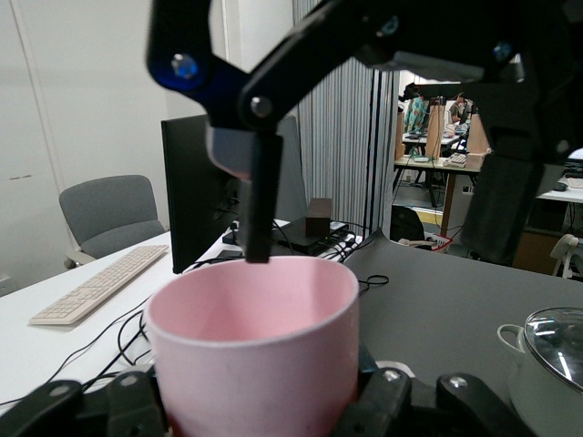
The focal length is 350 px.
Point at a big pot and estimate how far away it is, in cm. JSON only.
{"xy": [545, 382], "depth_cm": 49.6}
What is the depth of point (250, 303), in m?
0.151
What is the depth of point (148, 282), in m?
1.017
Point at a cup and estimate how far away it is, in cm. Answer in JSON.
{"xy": [253, 340], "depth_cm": 8.8}
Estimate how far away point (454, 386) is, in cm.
10.5
